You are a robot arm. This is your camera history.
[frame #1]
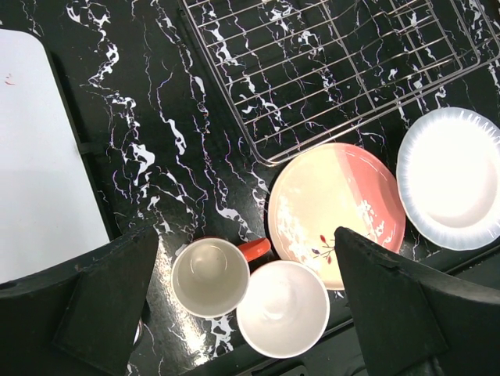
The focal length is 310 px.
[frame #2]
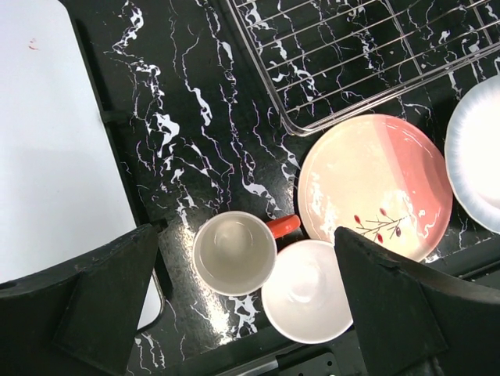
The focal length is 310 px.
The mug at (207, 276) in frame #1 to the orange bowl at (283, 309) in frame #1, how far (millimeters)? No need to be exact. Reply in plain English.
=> The Euclidean distance from the mug at (207, 276) in frame #1 to the orange bowl at (283, 309) in frame #1 measures 137 millimetres.
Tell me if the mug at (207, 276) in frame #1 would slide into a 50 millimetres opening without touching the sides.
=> No.
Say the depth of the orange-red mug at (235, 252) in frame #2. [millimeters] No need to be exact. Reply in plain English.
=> Seen from the camera, the orange-red mug at (235, 252) in frame #2 lies at a depth of 319 millimetres.
